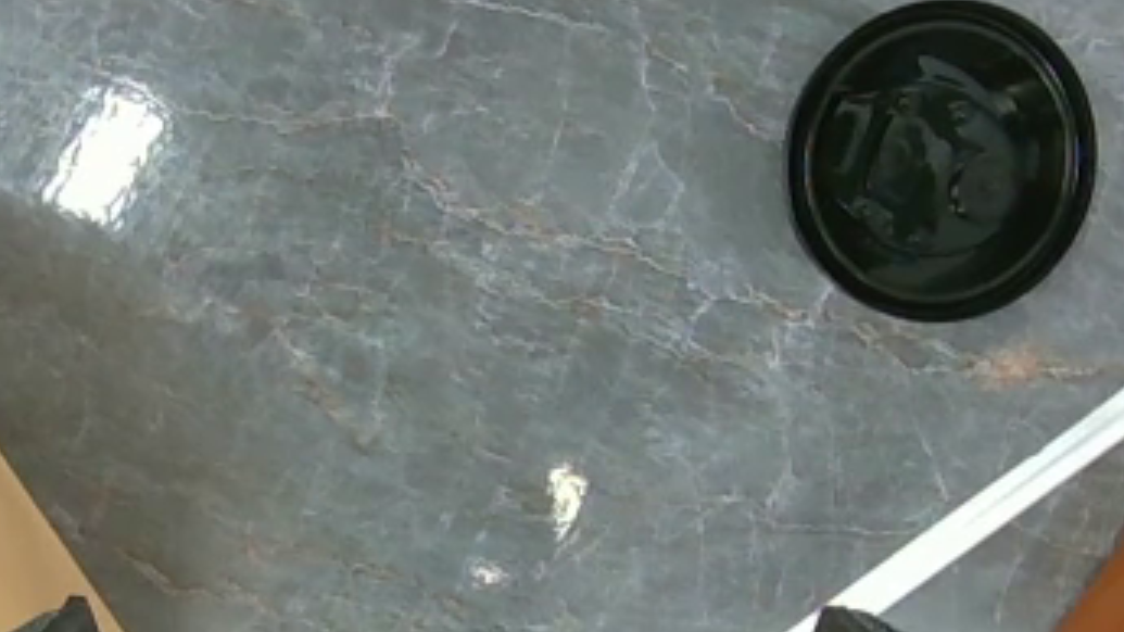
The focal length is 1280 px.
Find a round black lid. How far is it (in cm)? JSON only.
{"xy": [943, 144], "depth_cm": 37.7}
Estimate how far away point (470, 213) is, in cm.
38.9
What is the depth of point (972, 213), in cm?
37.8
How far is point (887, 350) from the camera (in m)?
0.391
